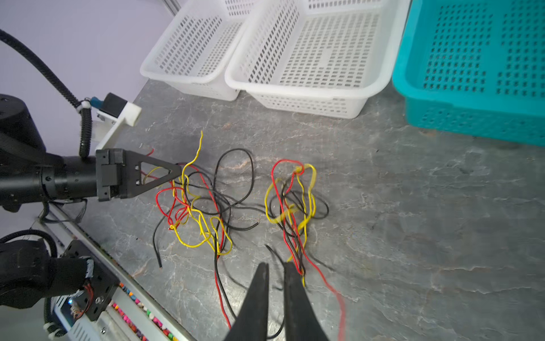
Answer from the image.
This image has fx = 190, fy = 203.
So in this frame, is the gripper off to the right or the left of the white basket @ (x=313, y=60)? left
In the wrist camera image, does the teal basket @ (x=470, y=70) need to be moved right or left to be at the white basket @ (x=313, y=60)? left
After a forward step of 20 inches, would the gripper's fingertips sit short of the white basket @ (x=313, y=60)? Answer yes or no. no
